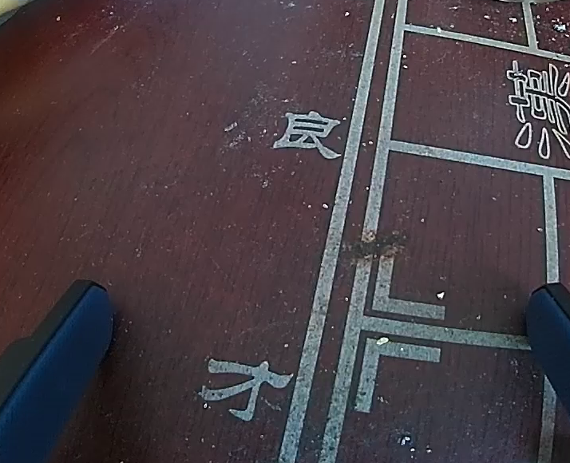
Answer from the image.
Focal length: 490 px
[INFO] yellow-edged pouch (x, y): Yellow-edged pouch not found
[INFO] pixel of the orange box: Not in the image
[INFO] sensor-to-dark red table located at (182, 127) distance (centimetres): 14.9
